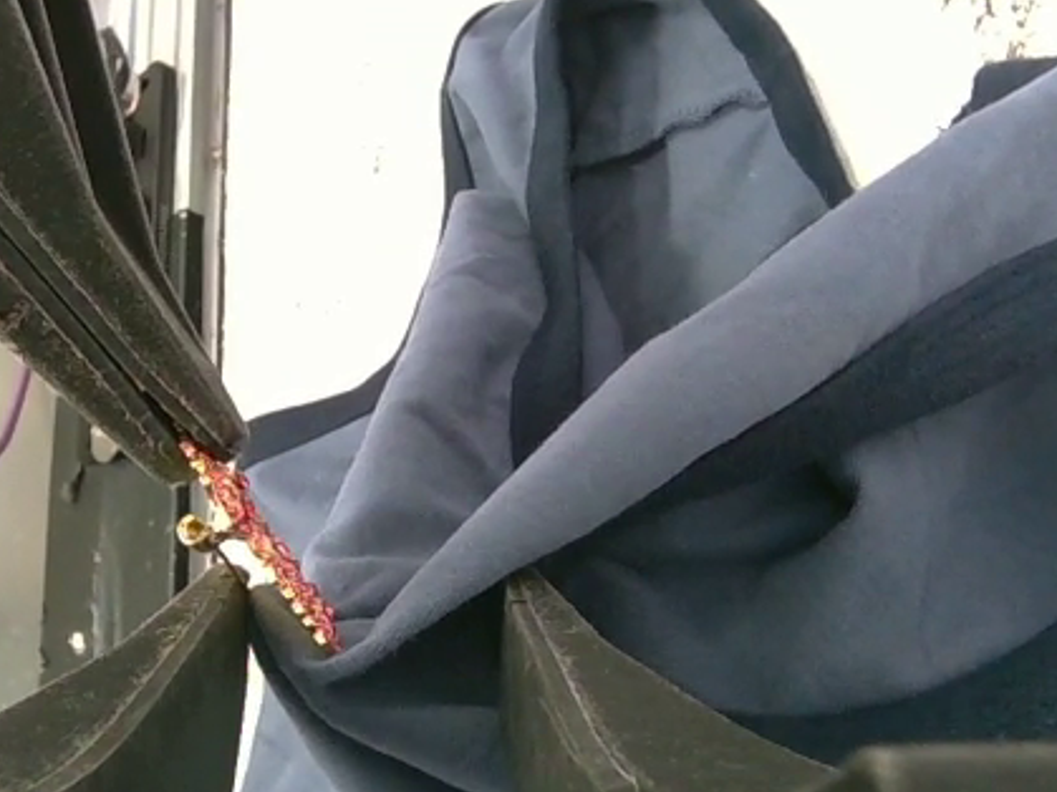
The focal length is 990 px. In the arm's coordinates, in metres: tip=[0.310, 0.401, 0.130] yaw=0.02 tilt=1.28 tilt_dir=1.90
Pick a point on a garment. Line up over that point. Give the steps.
Garment: at (856, 457)
Going straight down, the gripper lands at: (372, 587)
Offset right in the picture ≈ 0.051 m
Offset up in the picture ≈ 0.020 m
Picture right, in the arm's axes = (cos(yaw), sin(yaw)) = (cos(0.02), sin(0.02)) = (1.000, 0.020)
Picture up, in the arm's axes = (-sin(yaw), cos(yaw)) = (-0.020, 1.000)
Move = offset right · picture right + offset up · picture up = 0.051 · (1.000, 0.020) + 0.020 · (-0.020, 1.000) = (0.051, 0.021) m
Goal = tip + move = (0.310, 0.401) + (0.051, 0.021) = (0.361, 0.422) m
Length of the move = √(0.051² + 0.021²) = 0.055 m
Lined up already (within 0.02 m)? 0.055 ≥ 0.02, so no
